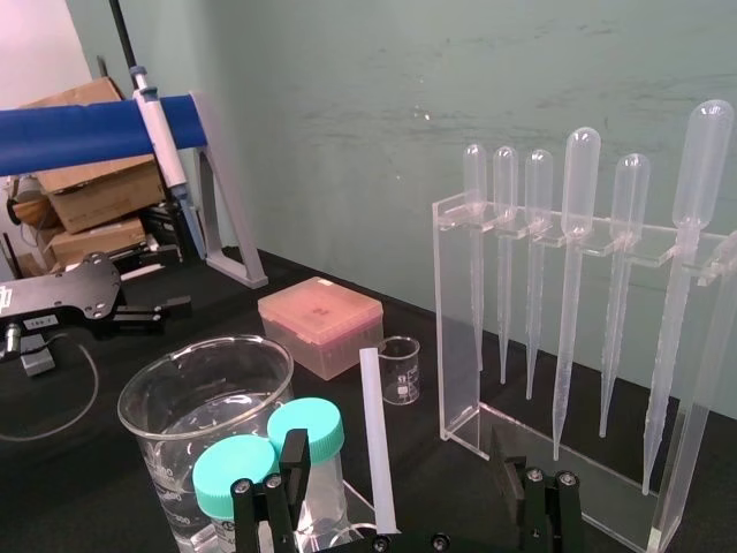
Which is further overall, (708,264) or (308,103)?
(308,103)

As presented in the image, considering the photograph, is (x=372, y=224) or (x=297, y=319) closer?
(x=297, y=319)

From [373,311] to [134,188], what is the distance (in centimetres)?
157.2

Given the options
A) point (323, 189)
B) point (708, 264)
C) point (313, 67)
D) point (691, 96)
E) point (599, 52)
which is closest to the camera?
point (708, 264)

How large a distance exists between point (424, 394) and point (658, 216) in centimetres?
39.8

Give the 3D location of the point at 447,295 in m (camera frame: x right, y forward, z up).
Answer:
(0.050, 0.308, -0.008)

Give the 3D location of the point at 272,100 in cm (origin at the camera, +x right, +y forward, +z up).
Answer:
(-24.6, 110.2, 44.7)

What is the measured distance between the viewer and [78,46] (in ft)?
6.713

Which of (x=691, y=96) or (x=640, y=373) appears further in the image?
(x=640, y=373)

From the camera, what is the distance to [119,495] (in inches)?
13.03

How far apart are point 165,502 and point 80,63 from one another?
97.39 inches

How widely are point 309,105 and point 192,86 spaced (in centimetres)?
60.9

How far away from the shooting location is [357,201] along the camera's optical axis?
0.998 m

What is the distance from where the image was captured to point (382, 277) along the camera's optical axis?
3.369 ft

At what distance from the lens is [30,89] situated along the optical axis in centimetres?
197.5

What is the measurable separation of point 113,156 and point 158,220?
4.100 ft

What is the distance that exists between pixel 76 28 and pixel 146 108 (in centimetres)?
203.4

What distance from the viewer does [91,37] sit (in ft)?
6.301

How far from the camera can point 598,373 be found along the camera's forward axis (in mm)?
410

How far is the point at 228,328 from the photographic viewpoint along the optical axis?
55.3 cm

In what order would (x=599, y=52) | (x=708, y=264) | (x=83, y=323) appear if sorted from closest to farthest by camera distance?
(x=708, y=264) → (x=83, y=323) → (x=599, y=52)

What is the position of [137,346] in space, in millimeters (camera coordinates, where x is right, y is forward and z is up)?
(-280, 536, -74)

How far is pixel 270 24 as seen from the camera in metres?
1.006
